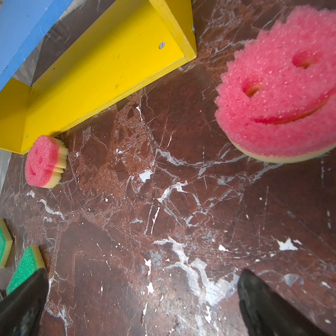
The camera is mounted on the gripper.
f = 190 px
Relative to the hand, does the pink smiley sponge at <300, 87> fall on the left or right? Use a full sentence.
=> The pink smiley sponge at <300, 87> is positioned to the gripper's right.
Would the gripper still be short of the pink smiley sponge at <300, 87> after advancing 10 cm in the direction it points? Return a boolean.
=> false
